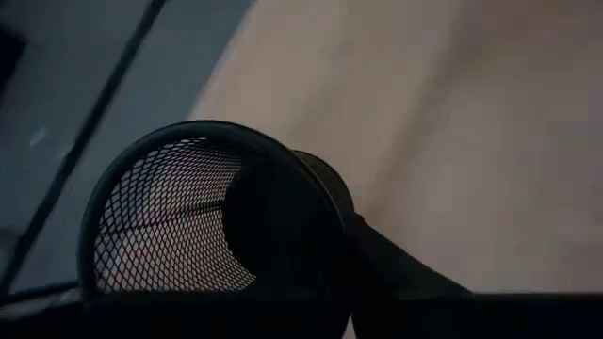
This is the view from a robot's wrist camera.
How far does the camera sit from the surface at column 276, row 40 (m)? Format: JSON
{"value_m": 0.311}
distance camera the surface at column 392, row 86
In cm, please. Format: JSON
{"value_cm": 28.2}
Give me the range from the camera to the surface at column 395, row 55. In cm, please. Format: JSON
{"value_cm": 28.6}
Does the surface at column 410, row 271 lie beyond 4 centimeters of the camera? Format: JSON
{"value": true}
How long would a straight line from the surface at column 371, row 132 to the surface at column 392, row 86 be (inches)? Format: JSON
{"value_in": 1.9}
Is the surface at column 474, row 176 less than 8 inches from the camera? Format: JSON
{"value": false}
